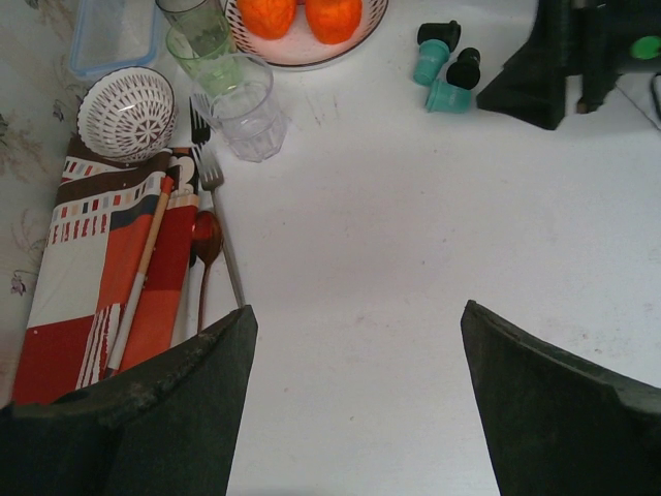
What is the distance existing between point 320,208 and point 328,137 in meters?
0.088

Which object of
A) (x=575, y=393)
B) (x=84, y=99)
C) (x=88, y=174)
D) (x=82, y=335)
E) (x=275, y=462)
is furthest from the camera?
(x=88, y=174)

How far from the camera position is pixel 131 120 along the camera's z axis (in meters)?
0.478

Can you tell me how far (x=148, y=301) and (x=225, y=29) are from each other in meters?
0.309

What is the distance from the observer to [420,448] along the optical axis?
34.6 cm

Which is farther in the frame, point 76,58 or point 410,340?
point 76,58

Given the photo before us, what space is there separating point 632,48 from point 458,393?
288 mm

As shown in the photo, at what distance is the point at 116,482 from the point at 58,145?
574mm

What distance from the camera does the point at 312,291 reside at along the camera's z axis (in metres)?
0.405

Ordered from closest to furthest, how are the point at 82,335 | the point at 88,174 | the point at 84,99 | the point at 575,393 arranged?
the point at 575,393, the point at 82,335, the point at 84,99, the point at 88,174

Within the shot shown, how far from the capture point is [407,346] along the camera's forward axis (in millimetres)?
376

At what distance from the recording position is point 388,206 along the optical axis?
0.425 meters

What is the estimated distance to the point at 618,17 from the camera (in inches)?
10.15

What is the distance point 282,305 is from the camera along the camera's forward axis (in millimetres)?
405

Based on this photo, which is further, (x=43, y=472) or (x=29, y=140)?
(x=29, y=140)

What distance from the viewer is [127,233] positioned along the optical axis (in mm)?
428

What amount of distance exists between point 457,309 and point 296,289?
156 mm

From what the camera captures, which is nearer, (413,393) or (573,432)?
(573,432)

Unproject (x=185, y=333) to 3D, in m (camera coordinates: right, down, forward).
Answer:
(-0.147, 0.084, 0.404)

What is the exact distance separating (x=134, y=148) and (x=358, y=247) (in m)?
0.291

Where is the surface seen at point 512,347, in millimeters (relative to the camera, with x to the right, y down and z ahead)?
(44, 24, 97)

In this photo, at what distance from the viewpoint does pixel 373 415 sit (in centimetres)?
36.0

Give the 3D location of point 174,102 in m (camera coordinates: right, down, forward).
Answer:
(-0.169, -0.158, 0.431)
